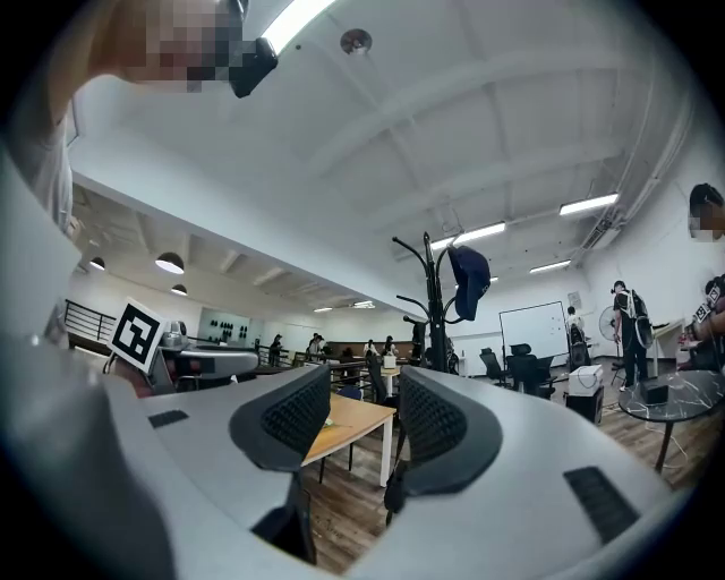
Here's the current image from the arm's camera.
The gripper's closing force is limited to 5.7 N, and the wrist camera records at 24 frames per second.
1. How far is pixel (275, 282) from me, looking through this camera (m)? Digits only.
5.5
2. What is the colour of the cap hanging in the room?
The cap is dark blue.
3. What's the camera depth reading for pixel (392, 303) (m)? Digits only.
3.8
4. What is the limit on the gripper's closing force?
5.7 N
5. Which has the lower depth value, pixel (468, 216) or the spot near (433, 288)?
spot near (433, 288)
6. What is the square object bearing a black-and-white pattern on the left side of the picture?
It is a printed fiducial marker.
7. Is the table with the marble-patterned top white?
No, the table with the marble-patterned top is dark, with light veining.
